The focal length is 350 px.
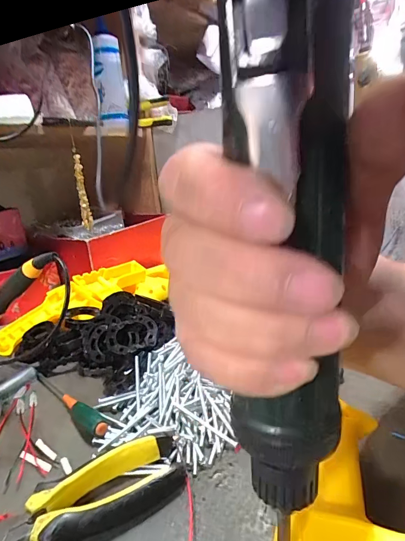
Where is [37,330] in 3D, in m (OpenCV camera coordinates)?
(-0.216, 0.079, 0.459)

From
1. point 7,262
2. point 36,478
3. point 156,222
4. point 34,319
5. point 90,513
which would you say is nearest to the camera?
point 90,513

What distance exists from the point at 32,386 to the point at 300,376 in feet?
1.212

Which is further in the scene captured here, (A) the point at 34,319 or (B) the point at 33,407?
(A) the point at 34,319

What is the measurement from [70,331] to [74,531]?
0.884 feet

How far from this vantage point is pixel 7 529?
0.223 m

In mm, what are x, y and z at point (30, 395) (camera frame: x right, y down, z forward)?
(-180, 131, 369)

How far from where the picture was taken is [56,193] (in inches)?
31.74

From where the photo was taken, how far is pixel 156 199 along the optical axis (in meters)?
0.870

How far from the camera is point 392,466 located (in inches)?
10.04

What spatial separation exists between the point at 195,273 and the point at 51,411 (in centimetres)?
31.7

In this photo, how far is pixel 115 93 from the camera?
732mm

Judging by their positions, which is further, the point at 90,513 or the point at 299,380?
the point at 90,513

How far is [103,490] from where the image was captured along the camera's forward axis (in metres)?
0.258

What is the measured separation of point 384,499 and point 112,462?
192mm

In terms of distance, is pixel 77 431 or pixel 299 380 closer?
pixel 299 380

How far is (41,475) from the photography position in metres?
0.276

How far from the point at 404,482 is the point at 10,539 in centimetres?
26.1

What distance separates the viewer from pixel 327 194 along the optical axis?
103mm

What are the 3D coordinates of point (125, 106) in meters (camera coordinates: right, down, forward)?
(-0.163, -0.346, 0.742)

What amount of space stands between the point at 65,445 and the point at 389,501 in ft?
0.833

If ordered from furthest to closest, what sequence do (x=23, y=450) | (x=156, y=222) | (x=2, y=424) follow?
(x=156, y=222) > (x=2, y=424) > (x=23, y=450)

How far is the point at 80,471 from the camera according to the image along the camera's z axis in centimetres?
25.0
